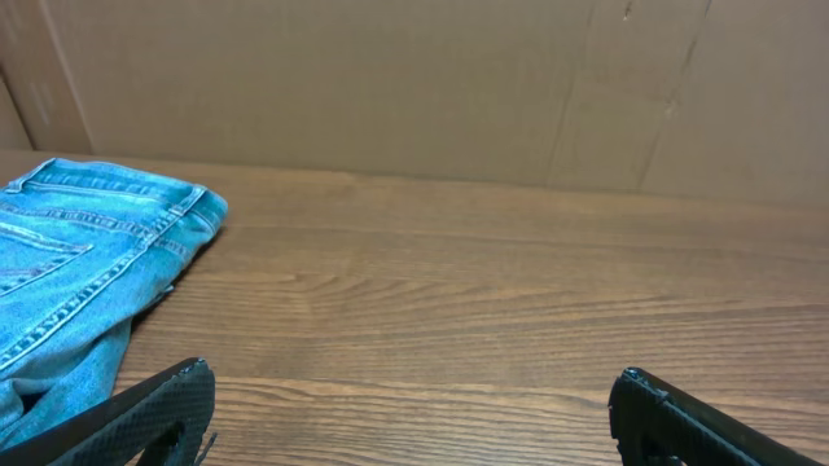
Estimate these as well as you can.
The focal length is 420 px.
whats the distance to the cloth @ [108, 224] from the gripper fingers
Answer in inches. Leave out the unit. 15.0
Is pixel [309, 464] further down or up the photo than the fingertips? down
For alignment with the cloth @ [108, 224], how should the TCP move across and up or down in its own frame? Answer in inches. left: 10.6 / down: 3.2
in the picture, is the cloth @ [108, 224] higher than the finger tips yes
